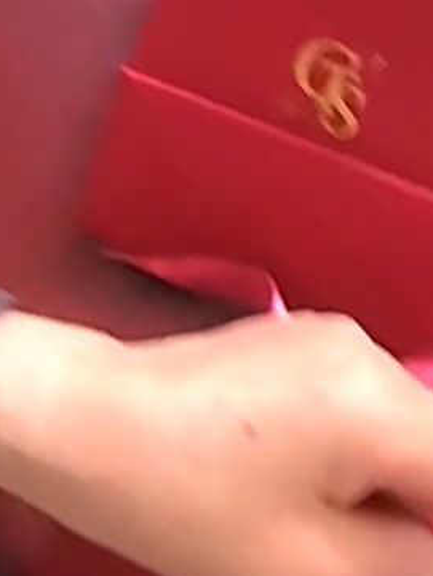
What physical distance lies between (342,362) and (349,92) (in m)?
0.114

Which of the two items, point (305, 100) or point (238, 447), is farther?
point (305, 100)

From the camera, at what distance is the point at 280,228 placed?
0.328 meters

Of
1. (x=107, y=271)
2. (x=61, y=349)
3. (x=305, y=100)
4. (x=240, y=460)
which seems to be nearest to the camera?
(x=240, y=460)

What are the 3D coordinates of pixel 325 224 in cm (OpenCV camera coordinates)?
(3.9, -2.3, 32.7)

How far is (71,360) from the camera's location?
24.8 cm

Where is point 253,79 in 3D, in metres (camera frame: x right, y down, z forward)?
(0.013, -0.073, 0.312)

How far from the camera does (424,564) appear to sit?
9.71 inches

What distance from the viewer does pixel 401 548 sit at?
9.60 inches

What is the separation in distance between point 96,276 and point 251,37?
0.348ft

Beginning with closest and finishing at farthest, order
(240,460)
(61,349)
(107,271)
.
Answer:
(240,460)
(61,349)
(107,271)

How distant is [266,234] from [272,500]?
128mm

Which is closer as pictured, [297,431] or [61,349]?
[297,431]

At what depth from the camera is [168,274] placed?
341 mm

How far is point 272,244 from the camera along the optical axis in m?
0.330

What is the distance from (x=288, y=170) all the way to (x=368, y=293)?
0.179 feet

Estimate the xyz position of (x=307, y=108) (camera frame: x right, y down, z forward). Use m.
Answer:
(0.032, -0.063, 0.312)

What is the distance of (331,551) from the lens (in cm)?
23.2

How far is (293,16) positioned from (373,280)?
0.328ft

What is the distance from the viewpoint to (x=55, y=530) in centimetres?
28.3

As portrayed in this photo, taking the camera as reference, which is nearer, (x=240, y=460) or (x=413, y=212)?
(x=240, y=460)

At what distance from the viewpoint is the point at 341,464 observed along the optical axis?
0.222m
